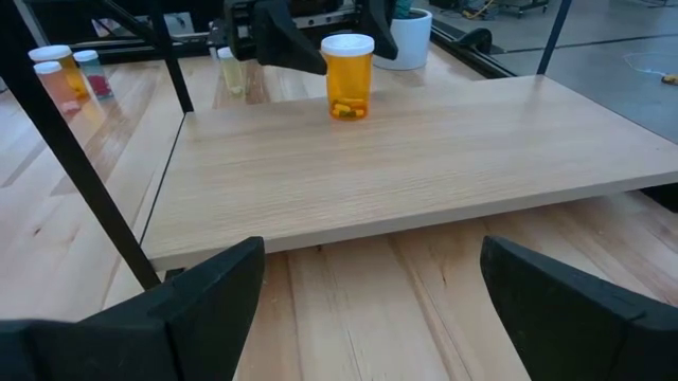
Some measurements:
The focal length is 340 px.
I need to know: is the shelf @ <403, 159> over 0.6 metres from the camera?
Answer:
nope
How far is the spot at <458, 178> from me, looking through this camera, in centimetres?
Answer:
approximately 27 centimetres
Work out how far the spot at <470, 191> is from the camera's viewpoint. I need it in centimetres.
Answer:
approximately 26 centimetres
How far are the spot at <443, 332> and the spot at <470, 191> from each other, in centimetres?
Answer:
approximately 10 centimetres
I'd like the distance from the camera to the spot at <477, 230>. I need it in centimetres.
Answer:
approximately 28 centimetres
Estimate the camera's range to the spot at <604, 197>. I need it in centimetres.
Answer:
approximately 31 centimetres
